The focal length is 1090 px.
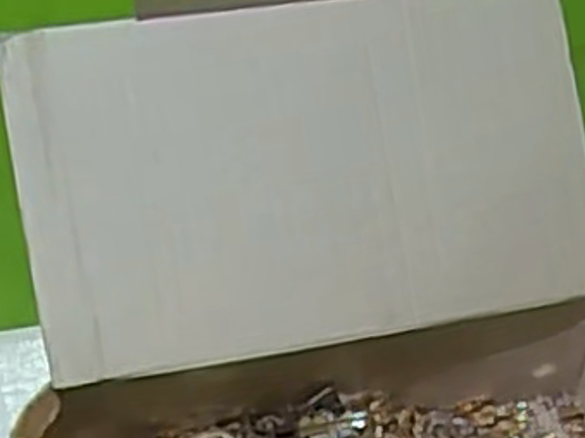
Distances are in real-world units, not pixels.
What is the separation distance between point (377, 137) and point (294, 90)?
0.054 m

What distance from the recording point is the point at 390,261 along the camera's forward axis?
614 millimetres

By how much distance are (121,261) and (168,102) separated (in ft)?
0.306

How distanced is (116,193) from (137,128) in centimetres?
3.9

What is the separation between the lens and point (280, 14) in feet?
2.079

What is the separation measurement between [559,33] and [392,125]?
0.360 ft

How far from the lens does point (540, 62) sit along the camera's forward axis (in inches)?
24.53

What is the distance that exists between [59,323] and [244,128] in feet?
0.488

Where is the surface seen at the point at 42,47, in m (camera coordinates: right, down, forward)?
(-0.132, -0.090, 0.612)

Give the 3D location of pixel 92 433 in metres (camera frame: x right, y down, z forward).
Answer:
(-0.118, 0.128, 0.652)

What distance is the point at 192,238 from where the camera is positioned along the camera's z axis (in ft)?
2.010

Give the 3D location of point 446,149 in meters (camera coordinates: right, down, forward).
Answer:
(0.088, -0.040, 0.625)

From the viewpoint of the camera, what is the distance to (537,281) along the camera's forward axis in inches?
24.35

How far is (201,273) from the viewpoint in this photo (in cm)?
60.8

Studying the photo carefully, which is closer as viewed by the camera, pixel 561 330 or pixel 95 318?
pixel 95 318

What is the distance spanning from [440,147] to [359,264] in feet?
0.271

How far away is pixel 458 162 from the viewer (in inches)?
24.58

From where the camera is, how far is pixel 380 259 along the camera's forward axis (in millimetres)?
614

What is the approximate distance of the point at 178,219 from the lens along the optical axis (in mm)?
613
